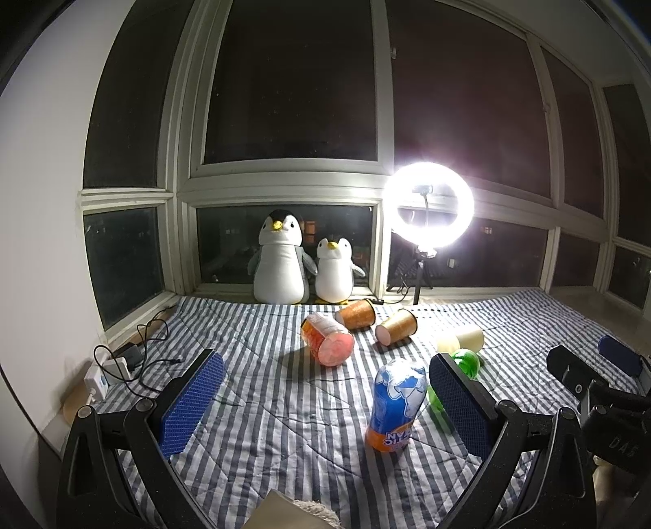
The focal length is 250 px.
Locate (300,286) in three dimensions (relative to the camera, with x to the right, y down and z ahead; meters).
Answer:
(-0.083, 0.027, 0.768)

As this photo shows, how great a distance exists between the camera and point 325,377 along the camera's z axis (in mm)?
447

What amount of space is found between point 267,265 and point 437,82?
0.929m

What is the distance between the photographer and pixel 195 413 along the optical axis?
0.260 ft

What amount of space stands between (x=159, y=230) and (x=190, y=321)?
376 millimetres

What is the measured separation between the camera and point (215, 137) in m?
0.717

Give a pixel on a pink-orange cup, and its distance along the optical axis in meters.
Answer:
(327, 340), 0.456 meters

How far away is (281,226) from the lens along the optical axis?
712 millimetres

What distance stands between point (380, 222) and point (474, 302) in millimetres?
433

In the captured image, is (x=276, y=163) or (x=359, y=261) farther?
(x=359, y=261)

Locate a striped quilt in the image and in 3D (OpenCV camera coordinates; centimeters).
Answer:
[285,427], at (-6.3, 22.4, 32.3)

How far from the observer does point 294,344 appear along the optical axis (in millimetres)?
558

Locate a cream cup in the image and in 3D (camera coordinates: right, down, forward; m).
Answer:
[461,340], at (0.276, 0.129, 0.452)

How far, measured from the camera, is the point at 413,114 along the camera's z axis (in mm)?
715

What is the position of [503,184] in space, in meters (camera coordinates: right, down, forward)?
(0.725, -0.383, 0.788)

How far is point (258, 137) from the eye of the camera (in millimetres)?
726

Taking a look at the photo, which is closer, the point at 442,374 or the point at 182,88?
the point at 442,374

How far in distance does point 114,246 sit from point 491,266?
4.484ft

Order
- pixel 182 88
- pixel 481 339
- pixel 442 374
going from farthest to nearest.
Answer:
pixel 182 88 > pixel 481 339 > pixel 442 374

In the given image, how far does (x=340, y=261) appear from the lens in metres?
0.768

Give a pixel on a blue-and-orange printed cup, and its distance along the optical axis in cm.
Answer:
[396,407], 25.5 cm

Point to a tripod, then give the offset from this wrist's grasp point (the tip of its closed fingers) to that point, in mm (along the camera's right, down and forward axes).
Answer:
(418, 274), offset (297, -45, 644)
